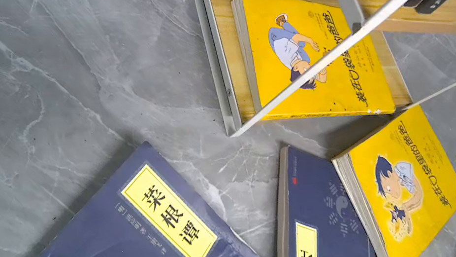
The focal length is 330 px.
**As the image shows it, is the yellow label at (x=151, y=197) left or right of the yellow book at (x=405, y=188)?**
Left.

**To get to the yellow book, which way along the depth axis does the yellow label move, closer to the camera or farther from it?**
Farther.

